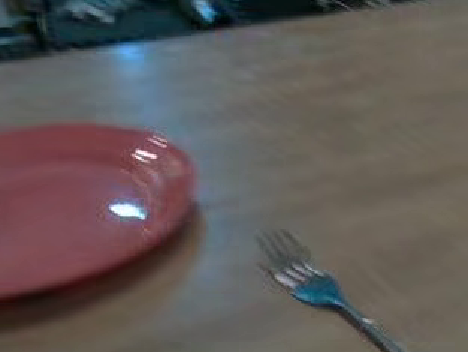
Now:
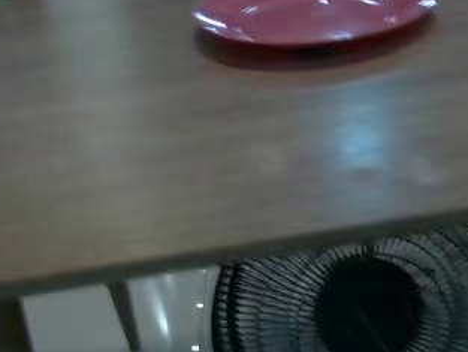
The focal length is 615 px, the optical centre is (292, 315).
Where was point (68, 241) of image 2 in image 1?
out of view
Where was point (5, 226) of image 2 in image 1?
out of view
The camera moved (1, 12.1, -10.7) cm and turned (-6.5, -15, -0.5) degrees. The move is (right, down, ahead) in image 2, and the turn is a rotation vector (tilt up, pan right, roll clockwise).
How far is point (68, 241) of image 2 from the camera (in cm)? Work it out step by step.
In image 1: out of view, so can't triangulate
Depth ≈ 31.2 cm
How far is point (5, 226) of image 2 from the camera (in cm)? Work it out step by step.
In image 1: out of view, so can't triangulate
Depth ≈ 33.3 cm
